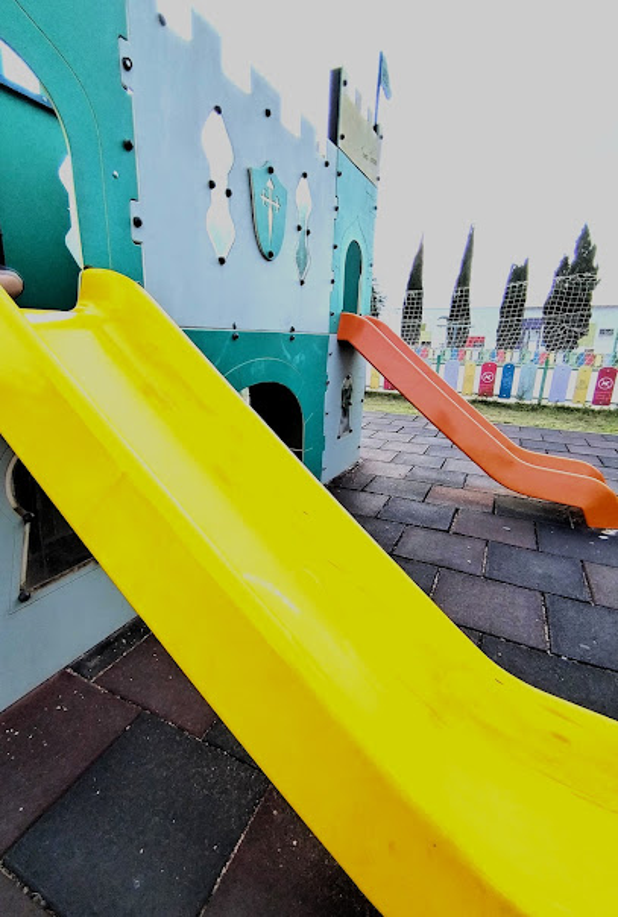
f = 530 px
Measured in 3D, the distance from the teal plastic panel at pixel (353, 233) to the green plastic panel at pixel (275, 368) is 4 ft.
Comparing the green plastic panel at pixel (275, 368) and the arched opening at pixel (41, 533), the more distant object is the green plastic panel.
